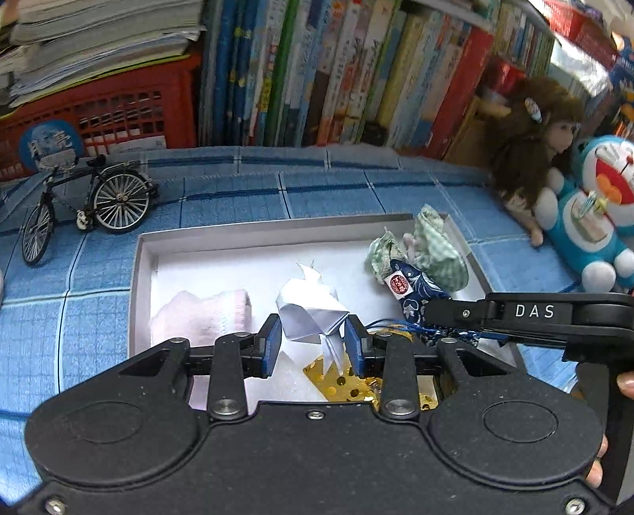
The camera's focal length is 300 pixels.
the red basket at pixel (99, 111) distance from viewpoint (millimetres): 217
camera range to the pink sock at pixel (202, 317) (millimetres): 161
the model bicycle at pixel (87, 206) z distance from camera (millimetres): 230
